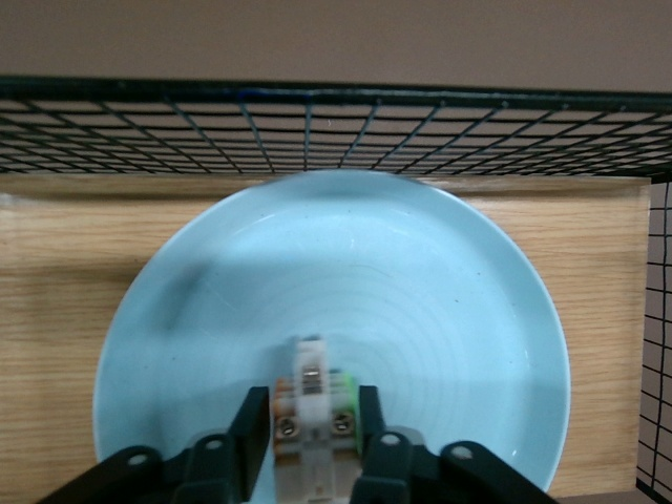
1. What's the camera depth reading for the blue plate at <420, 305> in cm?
17.4 centimetres
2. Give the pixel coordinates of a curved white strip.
I can't tell, because I don't see any curved white strip.
